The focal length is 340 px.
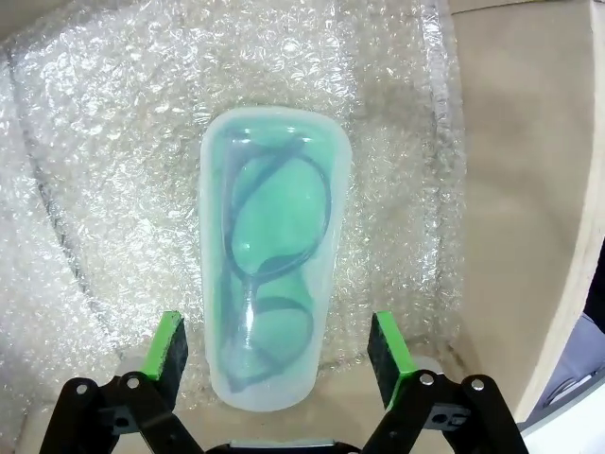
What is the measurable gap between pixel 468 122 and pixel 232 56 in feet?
0.36

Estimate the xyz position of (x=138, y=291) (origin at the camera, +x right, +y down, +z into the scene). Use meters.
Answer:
(-0.090, 0.032, 0.169)

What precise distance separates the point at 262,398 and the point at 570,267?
16.7 centimetres

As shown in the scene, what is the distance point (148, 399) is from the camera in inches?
3.31

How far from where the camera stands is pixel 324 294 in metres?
0.17

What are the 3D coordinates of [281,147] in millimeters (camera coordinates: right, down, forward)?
(-9, -34, 132)

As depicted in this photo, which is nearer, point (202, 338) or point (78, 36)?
point (78, 36)

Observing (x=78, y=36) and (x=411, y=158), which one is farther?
(x=411, y=158)

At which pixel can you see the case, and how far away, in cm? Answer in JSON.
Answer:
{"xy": [270, 256], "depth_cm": 14.6}

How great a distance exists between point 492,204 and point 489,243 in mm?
20

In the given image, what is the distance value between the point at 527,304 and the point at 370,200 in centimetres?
9.2

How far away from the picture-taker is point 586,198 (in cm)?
8.9

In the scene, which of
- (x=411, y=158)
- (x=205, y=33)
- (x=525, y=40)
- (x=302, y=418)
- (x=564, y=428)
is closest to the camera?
(x=525, y=40)

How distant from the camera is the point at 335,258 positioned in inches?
6.69

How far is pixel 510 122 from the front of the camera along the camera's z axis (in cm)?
11.5

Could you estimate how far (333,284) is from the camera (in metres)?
0.18

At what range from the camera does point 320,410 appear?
19.0cm

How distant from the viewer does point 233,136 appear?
12.7 cm

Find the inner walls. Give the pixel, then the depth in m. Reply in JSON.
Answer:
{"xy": [94, 142], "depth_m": 0.134}
